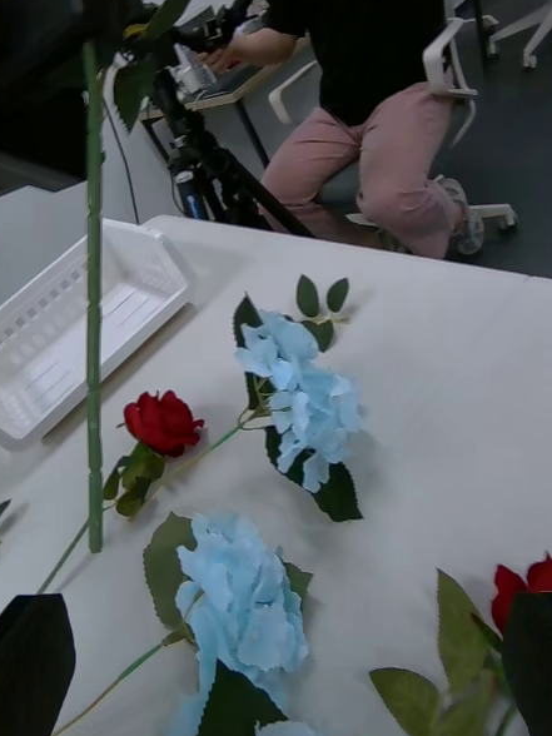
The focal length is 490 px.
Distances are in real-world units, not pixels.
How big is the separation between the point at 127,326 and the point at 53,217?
1.766 meters

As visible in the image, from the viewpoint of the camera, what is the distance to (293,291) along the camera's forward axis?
679 mm

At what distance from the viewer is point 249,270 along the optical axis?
0.772 meters

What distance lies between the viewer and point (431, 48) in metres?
1.241

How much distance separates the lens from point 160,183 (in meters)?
2.523

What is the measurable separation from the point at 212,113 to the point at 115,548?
1.802 metres

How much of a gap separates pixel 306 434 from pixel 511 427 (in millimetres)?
173

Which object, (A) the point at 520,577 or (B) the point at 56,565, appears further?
(B) the point at 56,565

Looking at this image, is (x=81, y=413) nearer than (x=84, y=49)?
No

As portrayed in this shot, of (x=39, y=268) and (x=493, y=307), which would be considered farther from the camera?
(x=39, y=268)

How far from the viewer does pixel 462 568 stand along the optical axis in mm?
351

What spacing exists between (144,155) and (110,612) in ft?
7.883

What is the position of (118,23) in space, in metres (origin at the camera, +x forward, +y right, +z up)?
(0.185, -0.060, 0.132)

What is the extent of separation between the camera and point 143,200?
2501 mm

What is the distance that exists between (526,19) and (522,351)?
3.073 metres

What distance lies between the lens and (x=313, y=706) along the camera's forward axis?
0.333 meters

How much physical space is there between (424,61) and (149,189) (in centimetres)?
161.6

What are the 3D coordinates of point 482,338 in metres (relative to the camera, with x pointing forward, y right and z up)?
(0.480, 0.202, 0.029)

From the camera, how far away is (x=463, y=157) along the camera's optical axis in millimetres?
2062

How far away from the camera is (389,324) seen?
1.808 ft

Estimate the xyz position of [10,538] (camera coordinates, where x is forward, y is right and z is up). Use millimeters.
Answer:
(592, -321, -207)

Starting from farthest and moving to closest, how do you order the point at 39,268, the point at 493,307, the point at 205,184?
1. the point at 39,268
2. the point at 205,184
3. the point at 493,307

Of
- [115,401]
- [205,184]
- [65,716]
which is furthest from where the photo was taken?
[205,184]
